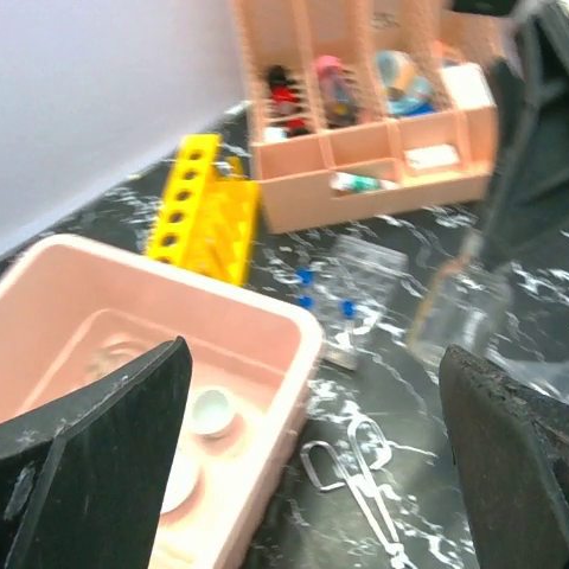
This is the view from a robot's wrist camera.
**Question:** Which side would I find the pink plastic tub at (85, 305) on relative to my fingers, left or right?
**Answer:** Left

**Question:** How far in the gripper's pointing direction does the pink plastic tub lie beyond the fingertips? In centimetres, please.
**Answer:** 23.7cm

